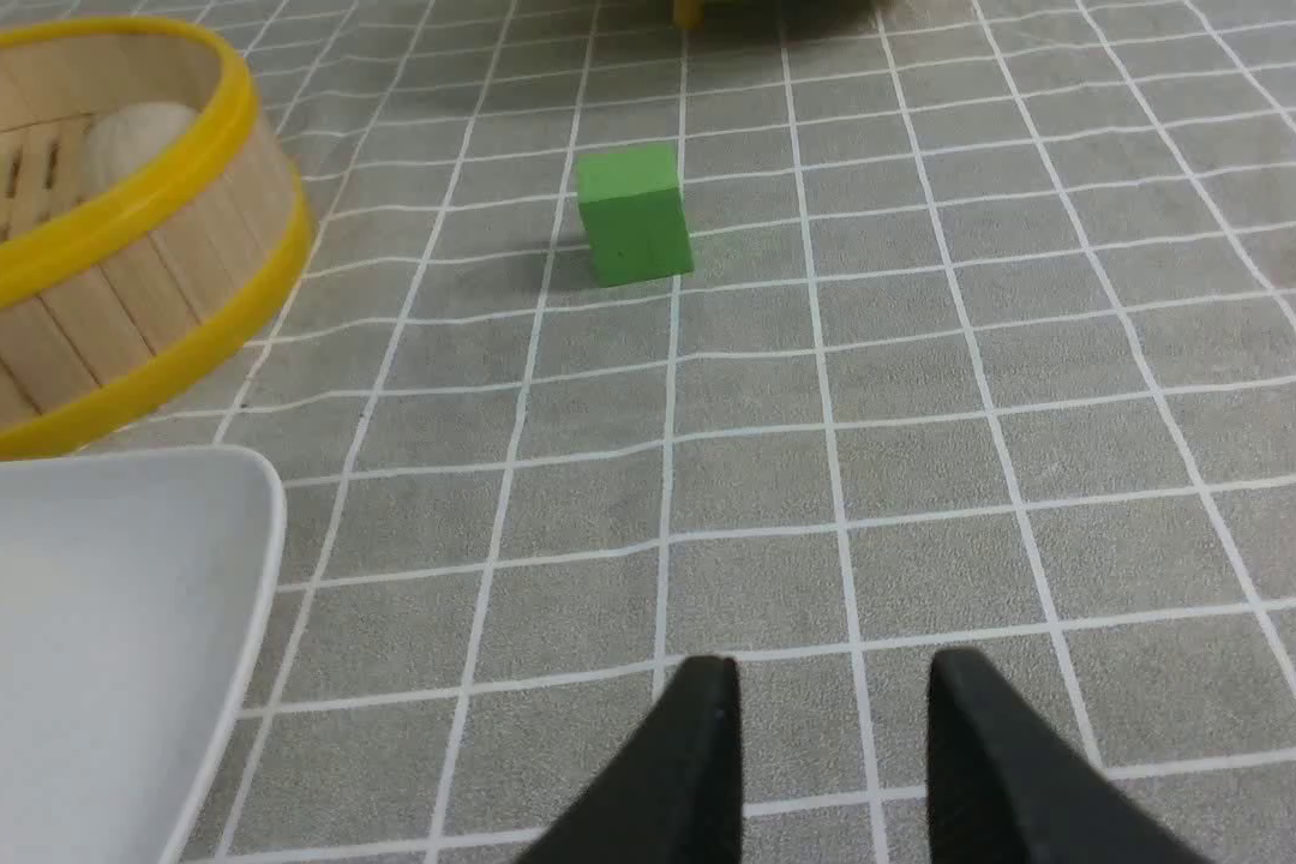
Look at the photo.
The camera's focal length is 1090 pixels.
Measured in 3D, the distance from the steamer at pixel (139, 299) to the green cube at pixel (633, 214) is 16.3 cm.
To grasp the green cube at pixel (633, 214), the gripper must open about 3.6 cm.
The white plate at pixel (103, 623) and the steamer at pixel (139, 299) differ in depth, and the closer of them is the white plate.
